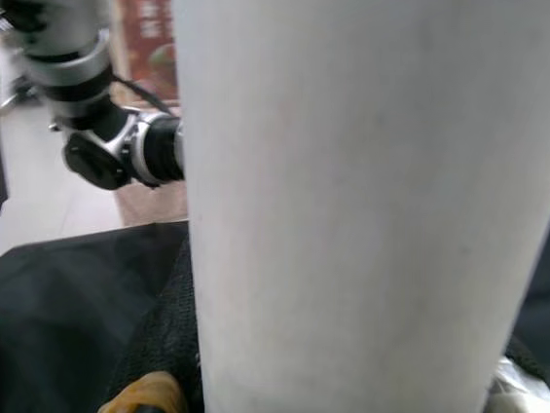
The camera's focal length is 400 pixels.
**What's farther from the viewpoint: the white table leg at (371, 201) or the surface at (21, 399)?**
surface at (21, 399)

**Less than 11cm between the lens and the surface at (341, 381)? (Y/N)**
Y

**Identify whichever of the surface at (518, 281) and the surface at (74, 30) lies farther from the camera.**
surface at (74, 30)

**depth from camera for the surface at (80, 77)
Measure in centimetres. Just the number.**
31.2

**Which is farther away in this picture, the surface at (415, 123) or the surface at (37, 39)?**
surface at (37, 39)

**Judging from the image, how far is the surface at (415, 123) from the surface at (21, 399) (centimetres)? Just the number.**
31.0

